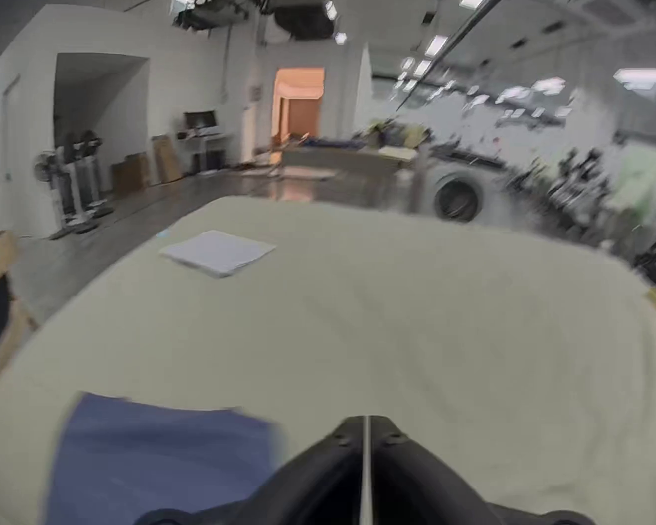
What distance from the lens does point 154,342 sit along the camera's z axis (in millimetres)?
350

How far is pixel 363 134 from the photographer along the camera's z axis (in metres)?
6.465

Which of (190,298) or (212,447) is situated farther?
(190,298)

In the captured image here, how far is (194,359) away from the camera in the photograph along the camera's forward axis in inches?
13.10

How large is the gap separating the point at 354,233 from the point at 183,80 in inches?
231.06

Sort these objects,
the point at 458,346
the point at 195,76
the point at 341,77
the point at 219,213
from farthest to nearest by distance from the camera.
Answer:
1. the point at 341,77
2. the point at 195,76
3. the point at 219,213
4. the point at 458,346

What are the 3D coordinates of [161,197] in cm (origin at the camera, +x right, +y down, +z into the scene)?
(-247.7, -101.0, 370.1)

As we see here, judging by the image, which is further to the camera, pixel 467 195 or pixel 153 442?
pixel 467 195

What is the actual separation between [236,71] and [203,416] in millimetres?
6890

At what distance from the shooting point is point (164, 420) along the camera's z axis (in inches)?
8.89

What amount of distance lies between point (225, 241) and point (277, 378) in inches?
17.18

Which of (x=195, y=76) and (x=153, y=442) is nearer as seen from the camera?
(x=153, y=442)

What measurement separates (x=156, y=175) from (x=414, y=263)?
209.27 inches

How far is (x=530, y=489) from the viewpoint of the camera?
17.4 cm

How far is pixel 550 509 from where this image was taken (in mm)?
146

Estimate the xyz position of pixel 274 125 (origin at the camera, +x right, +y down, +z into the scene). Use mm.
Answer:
(-1352, -3315, 6332)

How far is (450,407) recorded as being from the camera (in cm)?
28.5

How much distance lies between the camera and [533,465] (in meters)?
0.199

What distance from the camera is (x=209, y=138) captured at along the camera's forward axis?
512.7cm

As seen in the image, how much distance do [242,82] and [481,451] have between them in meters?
6.887

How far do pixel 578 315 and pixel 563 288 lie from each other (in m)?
0.132

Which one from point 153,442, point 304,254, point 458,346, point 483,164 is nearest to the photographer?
point 153,442

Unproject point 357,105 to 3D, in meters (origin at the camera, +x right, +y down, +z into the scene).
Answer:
(0.584, -3.706, 5.997)
